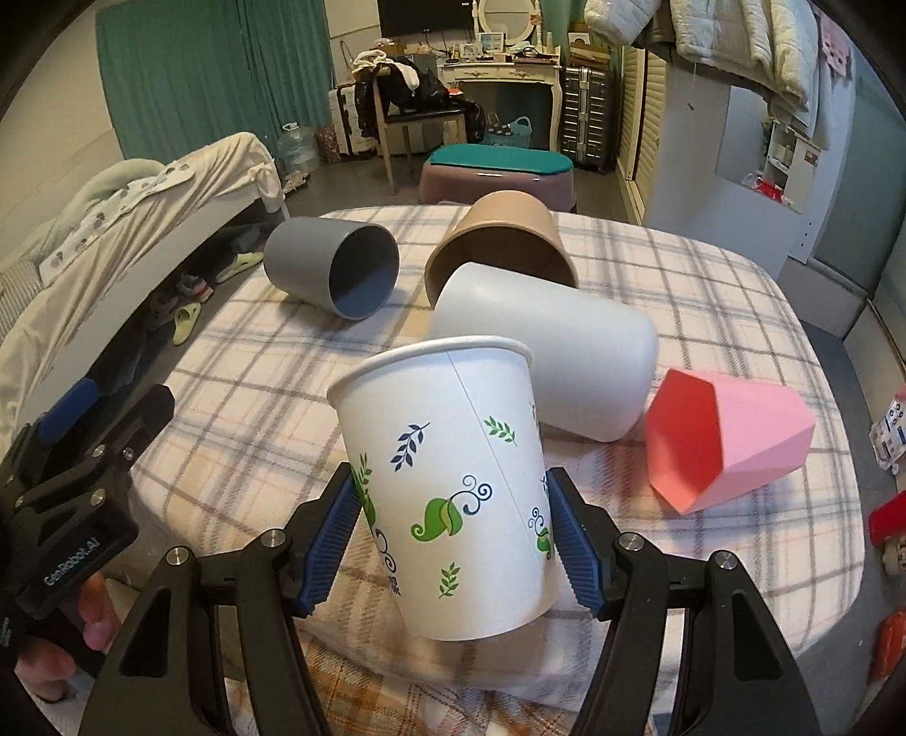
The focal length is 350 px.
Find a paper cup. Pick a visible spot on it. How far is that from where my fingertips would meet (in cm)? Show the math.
Where the fingertips would meet: pixel (456, 476), depth ≈ 12.9 cm
Paper cup: pixel (439, 425), depth ≈ 8.6 cm
Ahead = object depth - fingertip depth = 8.6 - 12.9 = -4.3 cm
Right of the fingertips ≈ -0.5 cm
Down from the fingertips ≈ -2.5 cm
Distance = sqrt(ahead^2 + right^2 + down^2) = sqrt((-4.3)^2 + (-0.5)^2 + (-2.5)^2) = 5.0 cm
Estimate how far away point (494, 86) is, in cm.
171.0
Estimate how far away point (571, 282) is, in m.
0.181
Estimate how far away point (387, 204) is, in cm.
162.1
